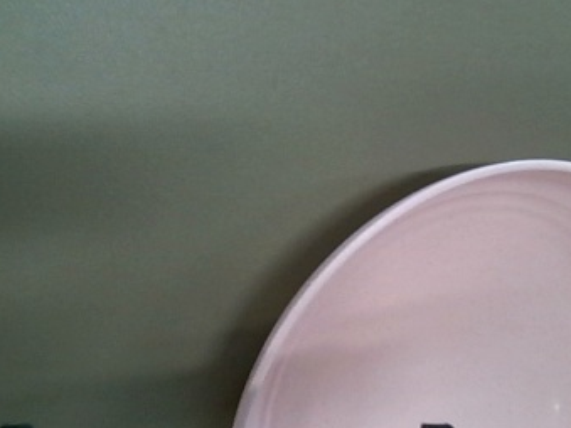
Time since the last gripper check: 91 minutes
Please report the distance between the lens and the pink plate seen at (501, 371). Report lengths in mm. -> The pink plate seen at (501, 371) is at a depth of 251 millimeters.
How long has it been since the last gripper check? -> 91 minutes
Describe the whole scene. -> Part of a round, pale pink dish with a lighter rim sits at the lower right on a plain grey-green surface. Soft shadows fall on the surface around it, and the rest of the view looks empty.
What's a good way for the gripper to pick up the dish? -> Grip it gently by the rim
camera to pixel (435, 73) distance pls
Report lengths in mm. -> Pixel (435, 73) has a depth from the camera of 214 millimeters.
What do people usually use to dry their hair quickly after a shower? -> A hair dryer
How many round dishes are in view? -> One
Determine whether pixel (7, 86) is positioned farther from the camera than pixel (357, 88). Write 1 for yes and 0 for no. -> 0
